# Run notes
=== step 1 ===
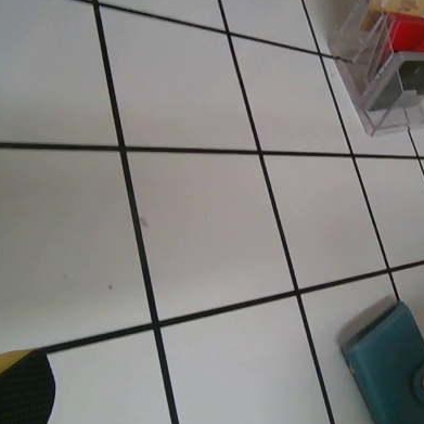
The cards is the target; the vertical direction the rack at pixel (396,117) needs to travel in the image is up.
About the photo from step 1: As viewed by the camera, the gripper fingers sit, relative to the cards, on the left.
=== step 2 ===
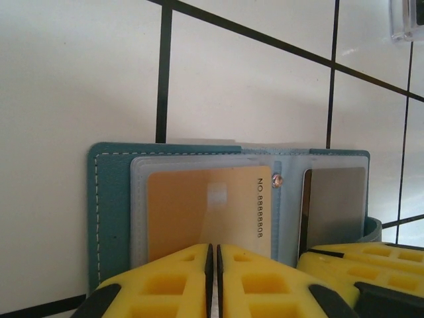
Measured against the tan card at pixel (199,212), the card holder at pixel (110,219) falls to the left in the image.
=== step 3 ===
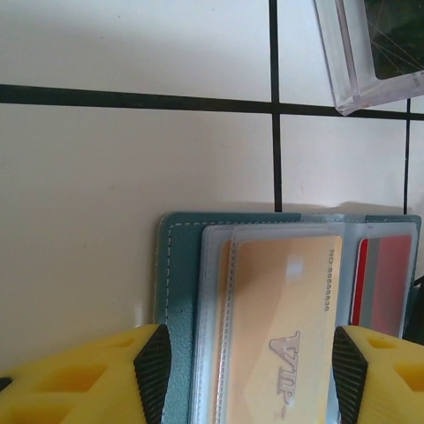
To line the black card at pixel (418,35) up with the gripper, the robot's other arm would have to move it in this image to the left.
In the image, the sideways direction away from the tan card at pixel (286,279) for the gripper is left.
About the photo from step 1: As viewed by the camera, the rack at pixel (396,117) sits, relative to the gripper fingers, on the right.
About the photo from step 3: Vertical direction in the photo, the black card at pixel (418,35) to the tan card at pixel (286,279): down.
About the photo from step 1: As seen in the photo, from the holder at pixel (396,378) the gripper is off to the left.
